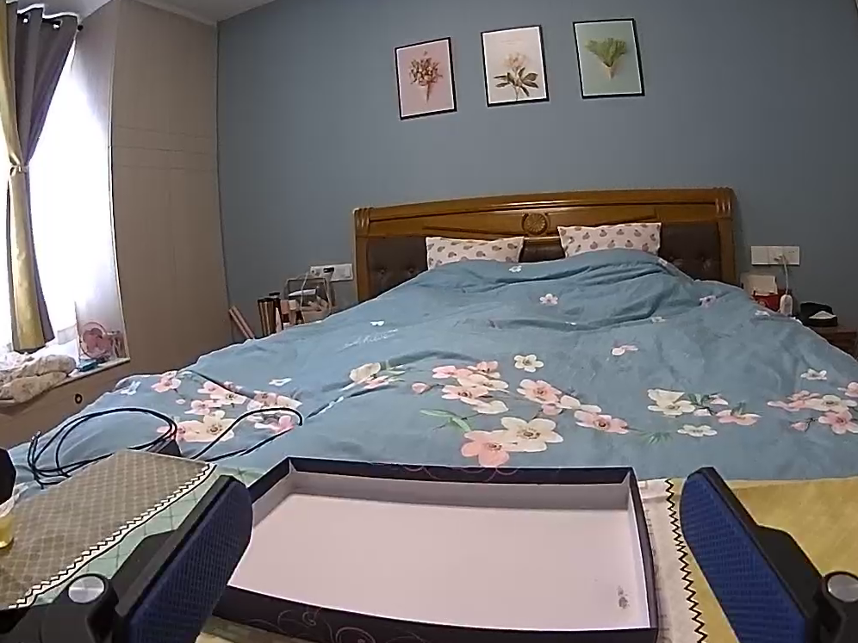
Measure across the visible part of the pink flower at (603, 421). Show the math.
Real span ≈ 8.3 cm
Edge pixels: (575, 415), (627, 427)
Span in pixels = √((627 - 575)² + (427 - 415)²) = 53 px
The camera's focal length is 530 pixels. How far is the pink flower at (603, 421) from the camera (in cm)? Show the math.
Distance = focal length · real span / span in pixels = 530 · 8.3 / 53 = 83.0 cm
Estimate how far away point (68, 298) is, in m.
2.208
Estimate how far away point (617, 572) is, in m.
0.310
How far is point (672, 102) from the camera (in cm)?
215.8
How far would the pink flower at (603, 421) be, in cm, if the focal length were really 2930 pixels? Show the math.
Distance = focal length · real span / span in pixels = 2930 · 8.3 / 53 = 458.8 cm
